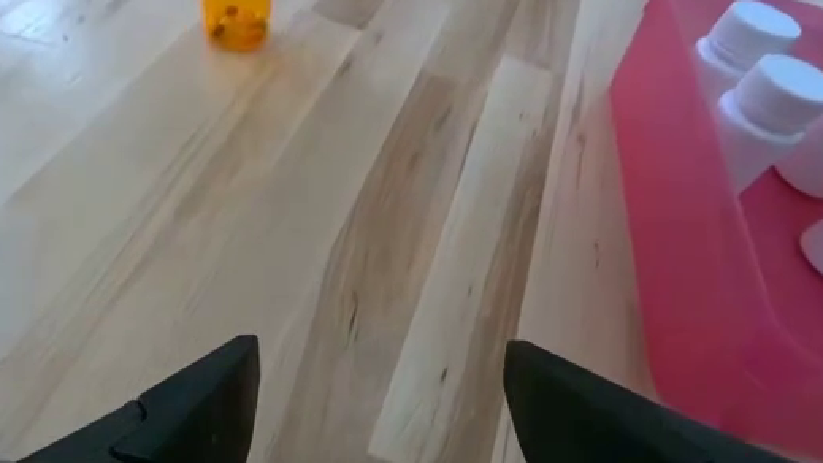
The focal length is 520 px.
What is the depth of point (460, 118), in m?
0.294
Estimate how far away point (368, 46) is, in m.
0.319
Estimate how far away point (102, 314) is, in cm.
19.6
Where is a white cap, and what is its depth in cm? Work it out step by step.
Location: (785, 92)
Edge pixels: (756, 122), (812, 66)
Size in pixels = sqrt((812 - 756)^2 + (122 - 66)^2) = 79 px
Actual size ≈ 3.8 cm
Depth = focal length * actual size / size in pixels = 520 * 3.8 / 79 = 25.0 cm
